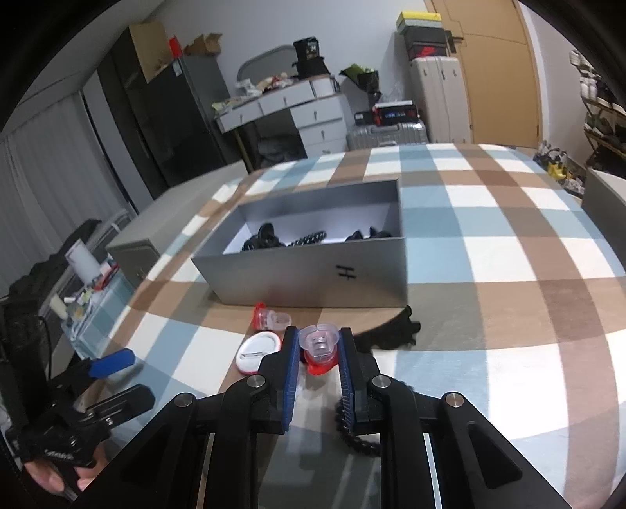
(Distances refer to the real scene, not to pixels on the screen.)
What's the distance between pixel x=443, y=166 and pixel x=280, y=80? About 161.6 cm apart.
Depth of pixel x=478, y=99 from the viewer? Its depth is about 123.7 cm.
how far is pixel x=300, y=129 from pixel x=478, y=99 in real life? It's about 148.0 cm.
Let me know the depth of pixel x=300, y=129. It's 145.6 cm away.
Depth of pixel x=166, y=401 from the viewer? 16.1 cm.
